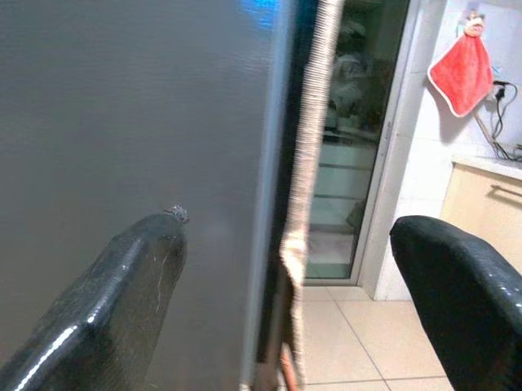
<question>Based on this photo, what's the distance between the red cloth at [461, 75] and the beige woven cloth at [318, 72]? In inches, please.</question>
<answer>48 in.</answer>
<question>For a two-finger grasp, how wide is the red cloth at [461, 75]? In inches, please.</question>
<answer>8 in.</answer>
